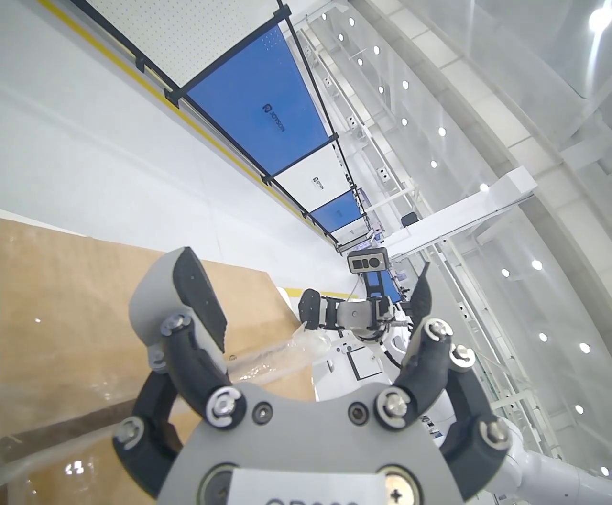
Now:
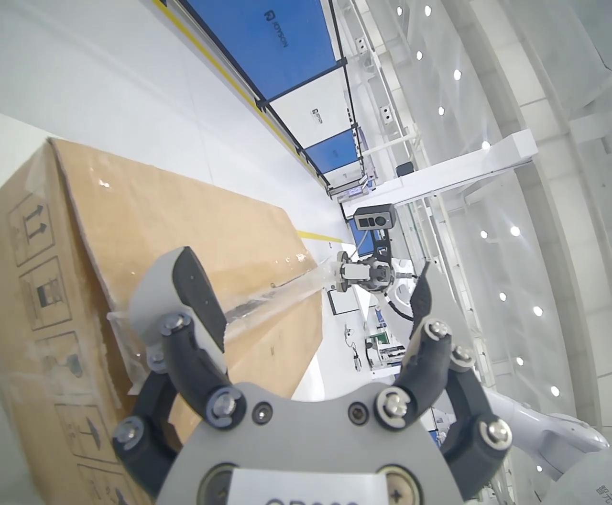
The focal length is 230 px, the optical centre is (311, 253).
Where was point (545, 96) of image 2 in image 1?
[530, 134]
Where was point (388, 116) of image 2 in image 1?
[385, 176]
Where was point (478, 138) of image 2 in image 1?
[475, 182]
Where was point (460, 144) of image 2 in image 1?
[458, 190]
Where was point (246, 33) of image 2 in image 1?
[249, 125]
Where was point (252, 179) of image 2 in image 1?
[260, 245]
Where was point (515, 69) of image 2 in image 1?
[496, 116]
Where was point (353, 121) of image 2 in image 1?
[352, 183]
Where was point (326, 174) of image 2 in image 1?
[333, 233]
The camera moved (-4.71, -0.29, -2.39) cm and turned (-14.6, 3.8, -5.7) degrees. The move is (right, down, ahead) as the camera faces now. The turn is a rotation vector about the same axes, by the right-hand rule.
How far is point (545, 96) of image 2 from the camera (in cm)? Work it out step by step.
In image 1: (530, 134)
Lens distortion: too large to triangulate
Depth ≈ 385.8 cm
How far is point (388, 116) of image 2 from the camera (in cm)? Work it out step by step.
In image 1: (385, 176)
Lens distortion: small
With the camera's turn undone = (385, 176) rotated by (14.6, -3.8, 5.7) degrees = (388, 114)
Shift in y = 114 − 116 = -2 px, too small to triangulate
Depth ≈ 580.0 cm
